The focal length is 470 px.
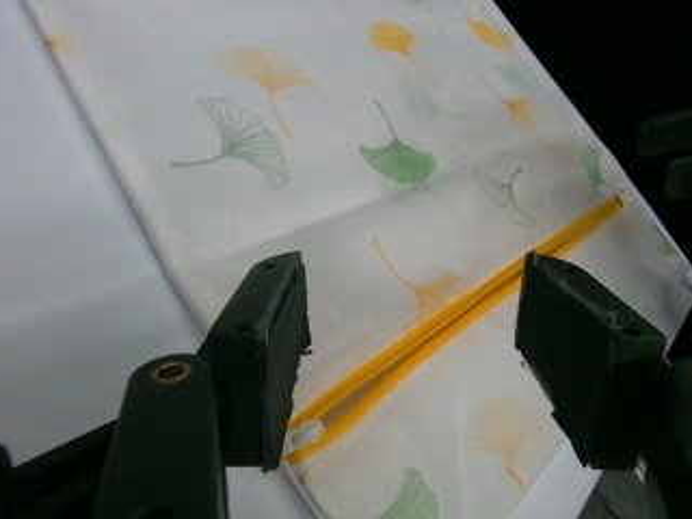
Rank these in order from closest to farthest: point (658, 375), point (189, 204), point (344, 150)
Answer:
point (658, 375)
point (189, 204)
point (344, 150)

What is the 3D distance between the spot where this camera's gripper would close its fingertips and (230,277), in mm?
100

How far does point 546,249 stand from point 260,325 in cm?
27.6

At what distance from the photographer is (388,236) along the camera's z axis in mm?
244

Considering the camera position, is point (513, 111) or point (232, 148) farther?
point (513, 111)

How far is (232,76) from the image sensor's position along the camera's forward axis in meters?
0.24

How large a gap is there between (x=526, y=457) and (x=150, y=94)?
0.802ft

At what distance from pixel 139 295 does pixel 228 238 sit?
0.04 meters

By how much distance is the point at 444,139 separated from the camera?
0.31 metres

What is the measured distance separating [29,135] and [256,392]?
16.4 cm

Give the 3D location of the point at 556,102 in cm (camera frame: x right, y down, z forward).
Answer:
(19.8, -14.7, 42.9)

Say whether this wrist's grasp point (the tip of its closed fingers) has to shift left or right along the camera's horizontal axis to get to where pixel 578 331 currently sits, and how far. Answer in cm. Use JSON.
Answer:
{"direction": "right", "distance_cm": 2.4}

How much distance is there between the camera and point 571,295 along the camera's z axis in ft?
0.26

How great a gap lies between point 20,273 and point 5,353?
0.088 feet

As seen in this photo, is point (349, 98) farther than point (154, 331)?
Yes

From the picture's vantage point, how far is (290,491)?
0.17m

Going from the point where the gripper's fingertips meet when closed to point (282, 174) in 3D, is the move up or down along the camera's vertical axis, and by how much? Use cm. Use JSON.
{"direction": "up", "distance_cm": 4.9}

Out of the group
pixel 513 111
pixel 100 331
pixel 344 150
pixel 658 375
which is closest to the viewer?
pixel 658 375

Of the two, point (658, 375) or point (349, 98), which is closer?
point (658, 375)

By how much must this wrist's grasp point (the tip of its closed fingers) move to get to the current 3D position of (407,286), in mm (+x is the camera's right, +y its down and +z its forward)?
(15, 6, 121)

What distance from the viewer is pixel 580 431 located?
2.96 inches

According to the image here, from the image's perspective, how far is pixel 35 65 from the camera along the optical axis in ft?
0.64

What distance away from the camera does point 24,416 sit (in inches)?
5.58

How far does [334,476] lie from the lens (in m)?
0.17

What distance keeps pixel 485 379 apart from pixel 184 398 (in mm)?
195

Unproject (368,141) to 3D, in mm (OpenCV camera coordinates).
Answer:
(14, -68, 272)

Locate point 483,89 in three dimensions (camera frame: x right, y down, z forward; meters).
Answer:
(0.111, -0.136, 0.370)
